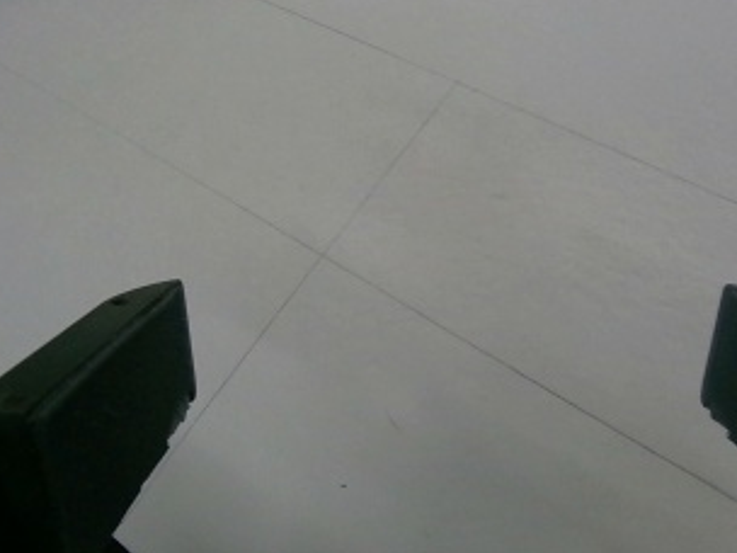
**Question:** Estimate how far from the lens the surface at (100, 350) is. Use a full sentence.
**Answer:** The distance from the camera to the surface at (100, 350) is 7 centimetres.

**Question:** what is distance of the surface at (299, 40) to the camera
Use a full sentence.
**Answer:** The surface at (299, 40) is at a depth of 24 centimetres.

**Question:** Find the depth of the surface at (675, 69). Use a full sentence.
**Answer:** The surface at (675, 69) appears at a camera distance of 20 centimetres.

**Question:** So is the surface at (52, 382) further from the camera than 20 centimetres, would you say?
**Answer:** No.

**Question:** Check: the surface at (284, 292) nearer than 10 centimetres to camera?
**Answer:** No.

